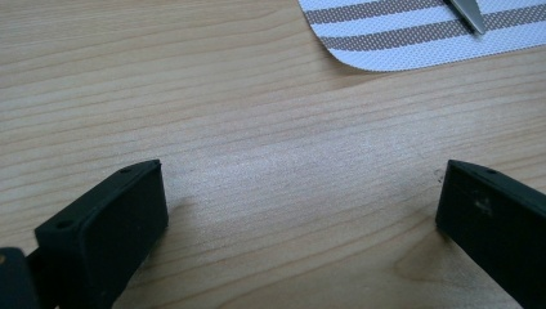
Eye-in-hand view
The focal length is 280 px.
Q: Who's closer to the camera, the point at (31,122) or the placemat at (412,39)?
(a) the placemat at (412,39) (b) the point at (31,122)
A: b
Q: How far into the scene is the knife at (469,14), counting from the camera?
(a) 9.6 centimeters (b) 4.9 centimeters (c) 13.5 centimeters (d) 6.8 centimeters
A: c
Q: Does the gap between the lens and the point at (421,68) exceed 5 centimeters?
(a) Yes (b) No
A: a
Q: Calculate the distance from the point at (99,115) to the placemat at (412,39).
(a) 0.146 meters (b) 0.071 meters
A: a
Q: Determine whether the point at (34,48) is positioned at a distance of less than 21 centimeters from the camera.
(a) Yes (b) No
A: a
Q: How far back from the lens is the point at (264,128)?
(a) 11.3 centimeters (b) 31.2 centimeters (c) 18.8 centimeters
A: a
